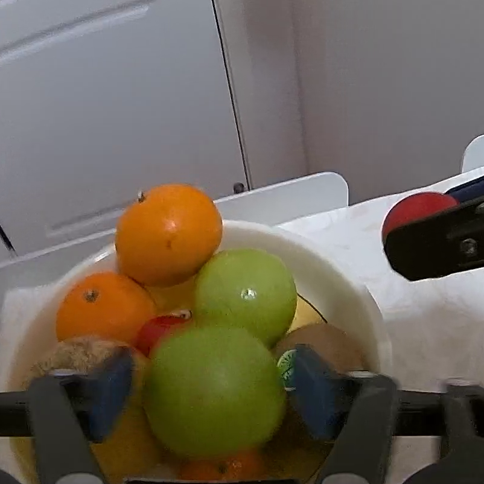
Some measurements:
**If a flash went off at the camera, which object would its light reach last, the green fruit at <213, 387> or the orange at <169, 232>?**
the orange

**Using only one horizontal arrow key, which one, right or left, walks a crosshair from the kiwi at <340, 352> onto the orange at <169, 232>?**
left

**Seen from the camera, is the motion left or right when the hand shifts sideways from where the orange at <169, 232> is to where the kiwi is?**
right

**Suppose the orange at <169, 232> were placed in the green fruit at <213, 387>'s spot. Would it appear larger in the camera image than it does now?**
yes

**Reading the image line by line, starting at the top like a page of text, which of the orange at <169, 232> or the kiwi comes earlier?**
the orange

